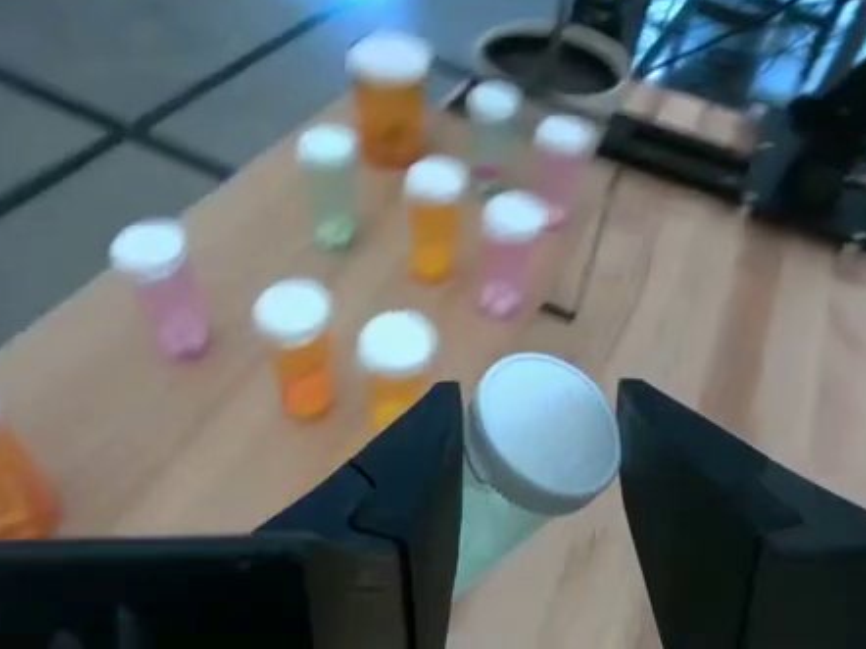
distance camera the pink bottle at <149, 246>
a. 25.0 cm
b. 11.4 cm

a

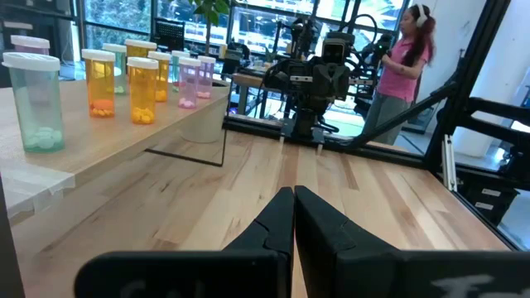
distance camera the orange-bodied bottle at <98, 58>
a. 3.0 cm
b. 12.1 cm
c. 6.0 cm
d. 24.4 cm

d

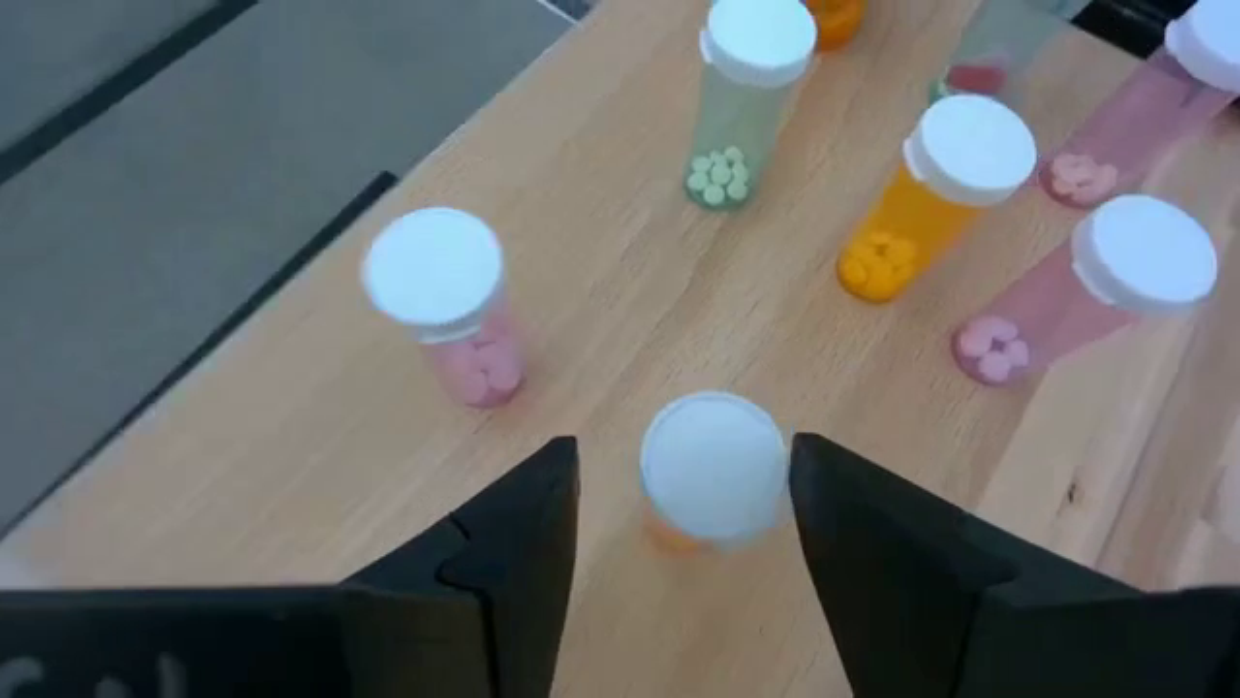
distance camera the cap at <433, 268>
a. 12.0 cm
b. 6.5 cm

a

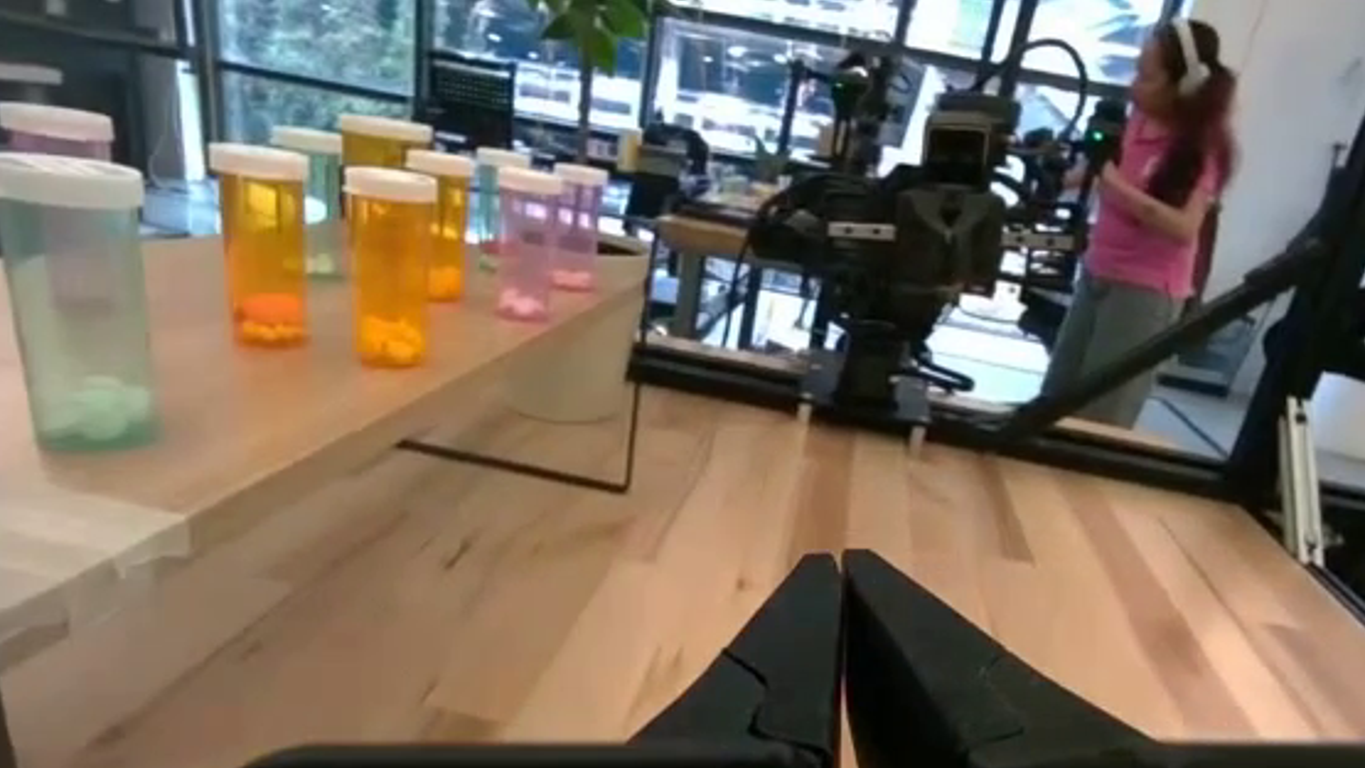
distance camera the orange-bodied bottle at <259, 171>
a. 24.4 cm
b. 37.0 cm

a

